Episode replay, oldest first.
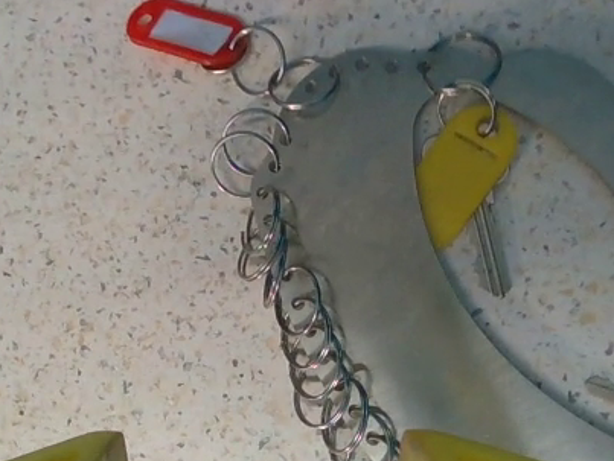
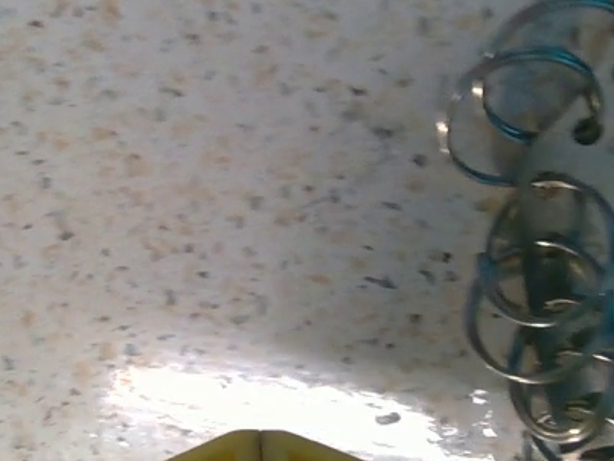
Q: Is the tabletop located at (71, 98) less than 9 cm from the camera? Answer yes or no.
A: no
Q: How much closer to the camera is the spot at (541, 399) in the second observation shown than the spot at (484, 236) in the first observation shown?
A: 7.9 cm
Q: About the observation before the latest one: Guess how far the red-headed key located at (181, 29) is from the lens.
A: 21.6 cm
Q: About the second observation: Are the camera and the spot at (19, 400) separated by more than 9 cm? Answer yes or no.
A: yes
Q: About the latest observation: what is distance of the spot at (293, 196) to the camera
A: 10.9 cm
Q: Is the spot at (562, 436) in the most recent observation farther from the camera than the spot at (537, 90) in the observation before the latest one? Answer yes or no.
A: no
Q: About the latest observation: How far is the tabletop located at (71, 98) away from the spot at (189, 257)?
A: 3.9 cm
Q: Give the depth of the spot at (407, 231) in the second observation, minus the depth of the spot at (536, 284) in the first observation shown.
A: -7.5 cm
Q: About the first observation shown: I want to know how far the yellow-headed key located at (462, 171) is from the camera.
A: 18.5 cm
